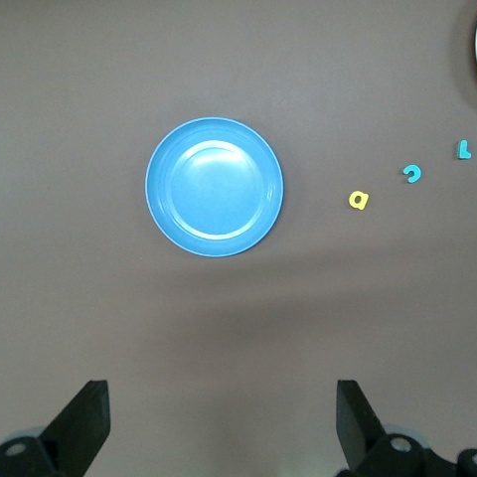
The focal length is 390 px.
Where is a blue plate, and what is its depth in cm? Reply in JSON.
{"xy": [213, 174], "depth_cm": 56.1}
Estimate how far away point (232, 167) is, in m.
0.56
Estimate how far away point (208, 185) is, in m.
0.56
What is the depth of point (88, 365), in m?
0.63
